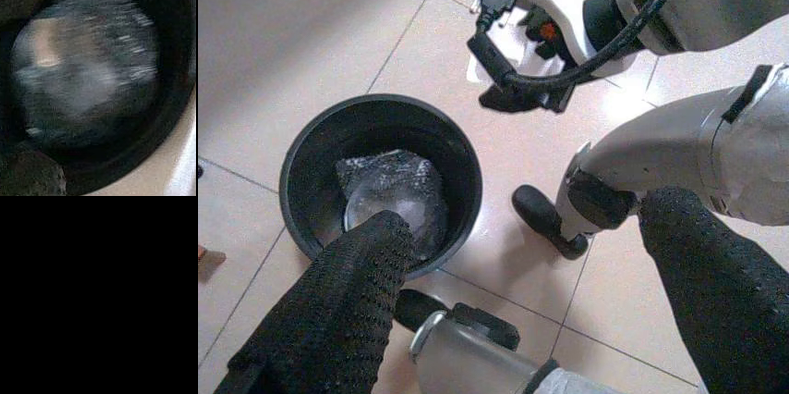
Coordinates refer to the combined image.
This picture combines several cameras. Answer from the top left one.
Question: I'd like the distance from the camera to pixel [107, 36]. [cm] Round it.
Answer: 44

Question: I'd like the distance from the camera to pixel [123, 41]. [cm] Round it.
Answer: 43

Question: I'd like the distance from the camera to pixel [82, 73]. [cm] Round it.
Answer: 50

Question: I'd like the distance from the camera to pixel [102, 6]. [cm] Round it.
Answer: 43

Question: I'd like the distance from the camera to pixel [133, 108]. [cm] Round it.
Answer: 43

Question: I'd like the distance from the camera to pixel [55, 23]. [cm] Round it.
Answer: 52

